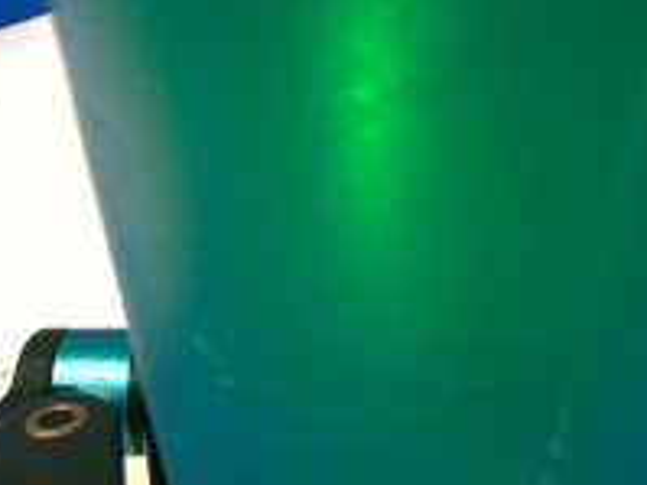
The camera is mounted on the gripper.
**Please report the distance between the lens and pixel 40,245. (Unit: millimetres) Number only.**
225

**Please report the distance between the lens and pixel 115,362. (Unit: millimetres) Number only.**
89

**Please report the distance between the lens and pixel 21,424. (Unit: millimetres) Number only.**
73

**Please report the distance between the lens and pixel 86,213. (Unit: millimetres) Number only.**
237

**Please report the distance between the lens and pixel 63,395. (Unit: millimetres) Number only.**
79

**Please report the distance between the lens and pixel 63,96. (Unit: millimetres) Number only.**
296

